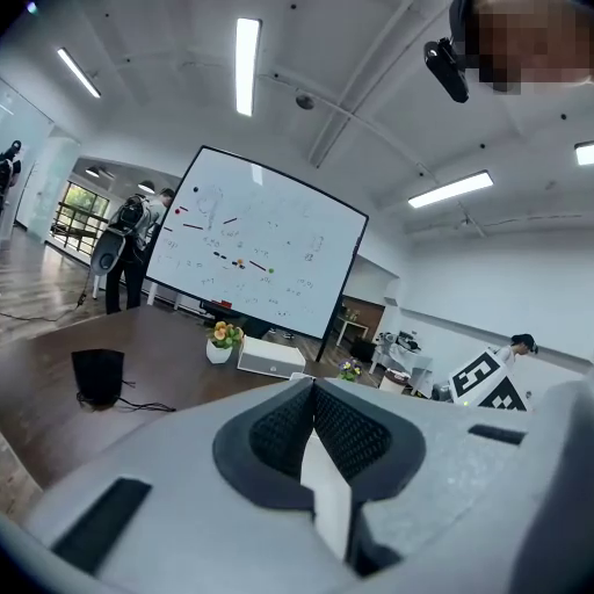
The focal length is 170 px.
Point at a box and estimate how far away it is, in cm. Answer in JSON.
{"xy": [263, 357], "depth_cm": 58.1}
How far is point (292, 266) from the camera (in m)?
1.003
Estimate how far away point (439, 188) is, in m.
1.655
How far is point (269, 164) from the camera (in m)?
2.703
